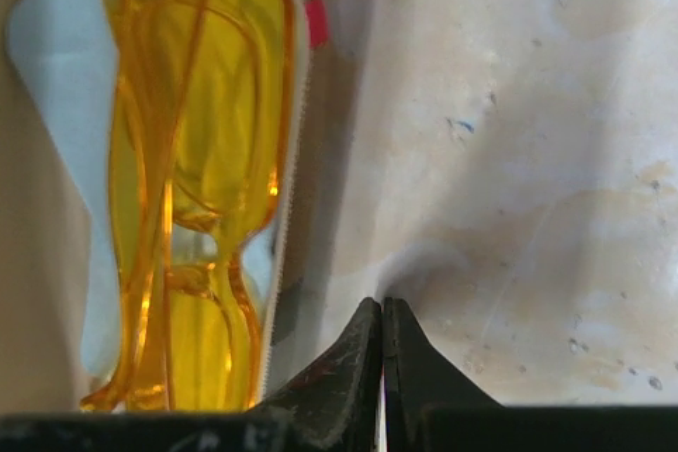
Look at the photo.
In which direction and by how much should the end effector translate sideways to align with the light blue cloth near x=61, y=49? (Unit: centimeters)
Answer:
left 8
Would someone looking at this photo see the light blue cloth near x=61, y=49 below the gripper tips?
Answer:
no
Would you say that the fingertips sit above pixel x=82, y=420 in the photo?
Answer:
yes
